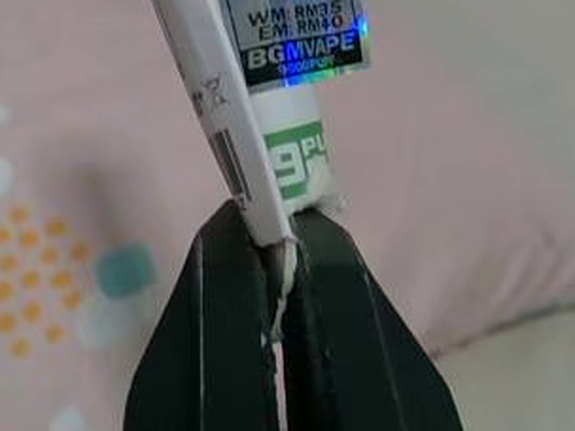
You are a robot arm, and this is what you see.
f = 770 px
> What distance is the surface at (326, 21) from the camera at?
9.8 centimetres.
> What's the depth of the surface at (243, 327) in this frame?
7.9 centimetres.
> Guess how far the surface at (504, 363) is from the lens.
44.5 centimetres.
> Identify the one closer to the camera: the surface at (29, 276) or the surface at (341, 388).
The surface at (341, 388).
